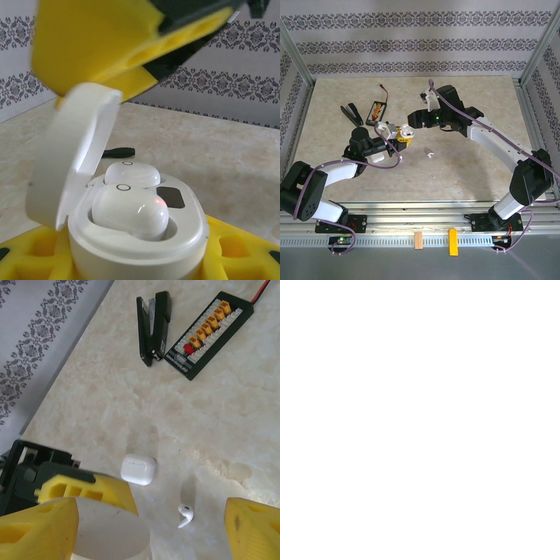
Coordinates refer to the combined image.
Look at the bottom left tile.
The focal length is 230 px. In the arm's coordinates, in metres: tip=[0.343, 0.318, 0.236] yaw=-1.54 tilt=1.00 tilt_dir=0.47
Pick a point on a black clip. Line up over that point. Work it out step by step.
Black clip: pixel (154, 326)
Spot straight below the gripper: (256, 517)
Gap right in the image ≈ -0.110 m
Gap up in the image ≈ 0.327 m
Image right, in the arm's axes = (cos(yaw), sin(yaw)) = (cos(-1.54), sin(-1.54)) = (0.031, -1.000)
Image up, in the arm's axes = (-sin(yaw), cos(yaw)) = (1.000, 0.031)
Move = gap right × image right + gap up × image up = -0.110 × (0.031, -1.000) + 0.327 × (1.000, 0.031) = (0.324, 0.120) m
New position = tip + move = (0.343, 0.318) + (0.324, 0.120) = (0.667, 0.438) m
Distance to move = √(0.324² + 0.120²) = 0.346 m
Lined up to begin with (within 0.02 m)? 0.346 ≥ 0.02, so no
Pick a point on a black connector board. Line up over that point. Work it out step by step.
Black connector board: pixel (208, 332)
Spot straight below the gripper: (256, 517)
Gap right in the image ≈ -0.018 m
Gap up in the image ≈ 0.271 m
Image right, in the arm's axes = (cos(yaw), sin(yaw)) = (cos(-1.54), sin(-1.54)) = (0.031, -1.000)
Image up, in the arm's axes = (-sin(yaw), cos(yaw)) = (1.000, 0.031)
Move = gap right × image right + gap up × image up = -0.018 × (0.031, -1.000) + 0.271 × (1.000, 0.031) = (0.270, 0.026) m
New position = tip + move = (0.343, 0.318) + (0.270, 0.026) = (0.613, 0.344) m
Distance to move = √(0.270² + 0.026²) = 0.271 m
Lined up to begin with (within 0.02 m)? 0.271 ≥ 0.02, so no
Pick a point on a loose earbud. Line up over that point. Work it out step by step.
Loose earbud: pixel (185, 514)
Spot straight below the gripper: (256, 517)
Gap right in the image ≈ -0.085 m
Gap up in the image ≈ 0.005 m
Image right, in the arm's axes = (cos(yaw), sin(yaw)) = (cos(-1.54), sin(-1.54)) = (0.031, -1.000)
Image up, in the arm's axes = (-sin(yaw), cos(yaw)) = (1.000, 0.031)
Move = gap right × image right + gap up × image up = -0.085 × (0.031, -1.000) + 0.005 × (1.000, 0.031) = (0.002, 0.085) m
New position = tip + move = (0.343, 0.318) + (0.002, 0.085) = (0.345, 0.403) m
Distance to move = √(0.002² + 0.085²) = 0.085 m
Lined up to begin with (within 0.02 m)? 0.085 ≥ 0.02, so no
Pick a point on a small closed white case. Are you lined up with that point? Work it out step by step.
Small closed white case: pixel (138, 470)
Spot straight below the gripper: (256, 517)
Gap right in the image ≈ -0.154 m
Gap up in the image ≈ 0.071 m
Image right, in the arm's axes = (cos(yaw), sin(yaw)) = (cos(-1.54), sin(-1.54)) = (0.031, -1.000)
Image up, in the arm's axes = (-sin(yaw), cos(yaw)) = (1.000, 0.031)
Move = gap right × image right + gap up × image up = -0.154 × (0.031, -1.000) + 0.071 × (1.000, 0.031) = (0.066, 0.156) m
New position = tip + move = (0.343, 0.318) + (0.066, 0.156) = (0.409, 0.474) m
Distance to move = √(0.066² + 0.156²) = 0.169 m
Lined up (within 0.02 m)? 0.169 ≥ 0.02, so no
